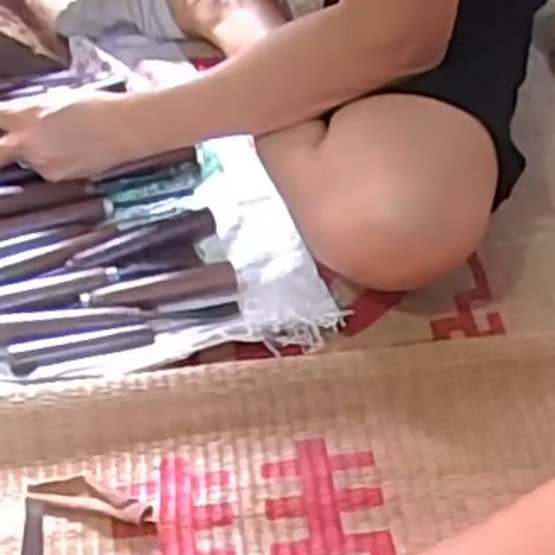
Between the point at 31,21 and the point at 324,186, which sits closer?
the point at 324,186

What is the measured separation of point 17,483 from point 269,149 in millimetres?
293

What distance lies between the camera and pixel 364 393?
2.101 feet

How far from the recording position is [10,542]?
57.4 cm

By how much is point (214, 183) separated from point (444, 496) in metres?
0.314

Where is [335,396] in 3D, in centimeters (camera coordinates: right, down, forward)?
(3.7, 7.8, 63.8)

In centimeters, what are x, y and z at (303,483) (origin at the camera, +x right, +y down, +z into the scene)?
(1.5, 12.6, 60.1)

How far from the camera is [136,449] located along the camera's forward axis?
620 millimetres

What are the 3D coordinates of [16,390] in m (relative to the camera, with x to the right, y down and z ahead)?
(-0.174, 0.075, 0.623)

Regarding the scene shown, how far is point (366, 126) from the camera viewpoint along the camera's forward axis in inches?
25.29

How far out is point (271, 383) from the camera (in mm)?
634

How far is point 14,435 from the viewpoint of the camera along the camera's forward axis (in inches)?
24.17

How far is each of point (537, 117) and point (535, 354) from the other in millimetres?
264

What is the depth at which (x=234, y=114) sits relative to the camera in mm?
701

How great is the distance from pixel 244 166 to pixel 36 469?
30.0cm

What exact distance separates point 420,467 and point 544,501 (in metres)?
0.225

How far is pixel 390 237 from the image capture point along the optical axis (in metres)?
0.629

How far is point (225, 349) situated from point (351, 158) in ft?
0.509

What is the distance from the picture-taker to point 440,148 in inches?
25.23

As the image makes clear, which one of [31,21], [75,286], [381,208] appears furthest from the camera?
[31,21]

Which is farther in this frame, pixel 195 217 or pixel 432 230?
pixel 195 217

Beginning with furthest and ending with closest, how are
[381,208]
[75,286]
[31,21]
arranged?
[31,21]
[75,286]
[381,208]
